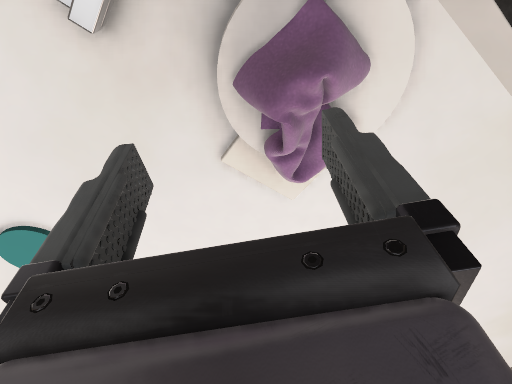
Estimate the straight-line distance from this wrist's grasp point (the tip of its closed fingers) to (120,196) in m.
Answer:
0.059

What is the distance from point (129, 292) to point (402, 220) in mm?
64

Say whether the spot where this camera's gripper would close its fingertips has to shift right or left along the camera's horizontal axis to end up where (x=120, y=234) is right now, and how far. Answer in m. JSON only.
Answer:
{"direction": "left", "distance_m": 0.043}

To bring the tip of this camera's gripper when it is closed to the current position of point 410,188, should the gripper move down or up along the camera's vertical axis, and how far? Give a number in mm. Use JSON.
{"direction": "down", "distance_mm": 21}

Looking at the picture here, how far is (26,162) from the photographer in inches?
11.34

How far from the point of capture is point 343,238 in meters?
0.065

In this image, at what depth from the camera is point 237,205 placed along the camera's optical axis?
1.132 feet

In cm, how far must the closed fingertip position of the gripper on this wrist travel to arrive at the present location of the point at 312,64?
9.1

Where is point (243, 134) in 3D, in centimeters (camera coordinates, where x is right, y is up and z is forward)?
(-1.1, 5.2, 26.2)

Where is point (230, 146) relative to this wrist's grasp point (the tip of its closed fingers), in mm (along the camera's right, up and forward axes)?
(-13, 23, 135)

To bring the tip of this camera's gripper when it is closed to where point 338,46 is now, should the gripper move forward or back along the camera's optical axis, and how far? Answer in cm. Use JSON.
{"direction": "forward", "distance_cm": 4.5}

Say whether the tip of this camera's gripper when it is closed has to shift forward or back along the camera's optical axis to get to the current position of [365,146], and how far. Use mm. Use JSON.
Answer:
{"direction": "back", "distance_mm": 43}

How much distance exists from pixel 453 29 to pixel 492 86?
0.078 m

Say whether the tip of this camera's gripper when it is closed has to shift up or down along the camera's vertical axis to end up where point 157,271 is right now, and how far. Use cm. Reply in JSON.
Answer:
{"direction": "down", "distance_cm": 4.0}

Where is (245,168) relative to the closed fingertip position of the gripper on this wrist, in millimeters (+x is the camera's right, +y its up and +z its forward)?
(2, 3, 151)

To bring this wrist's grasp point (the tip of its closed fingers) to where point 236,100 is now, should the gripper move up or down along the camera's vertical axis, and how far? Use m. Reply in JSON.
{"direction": "up", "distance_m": 0.055}

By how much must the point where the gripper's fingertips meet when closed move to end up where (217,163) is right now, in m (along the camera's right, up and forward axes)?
(-0.028, 0.008, 0.154)

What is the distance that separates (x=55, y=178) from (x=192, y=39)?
0.677 ft

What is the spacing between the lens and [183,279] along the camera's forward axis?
0.063 m

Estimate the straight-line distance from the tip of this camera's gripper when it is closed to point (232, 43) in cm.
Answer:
10.9
